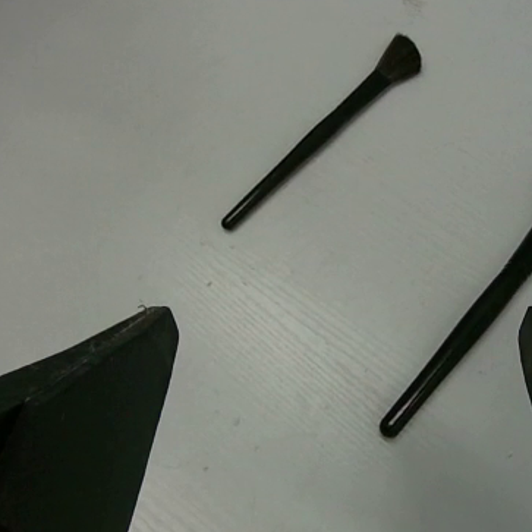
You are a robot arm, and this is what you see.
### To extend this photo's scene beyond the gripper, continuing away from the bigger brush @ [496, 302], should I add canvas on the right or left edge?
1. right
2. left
2. left

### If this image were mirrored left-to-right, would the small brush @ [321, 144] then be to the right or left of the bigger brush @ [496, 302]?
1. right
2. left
1. right

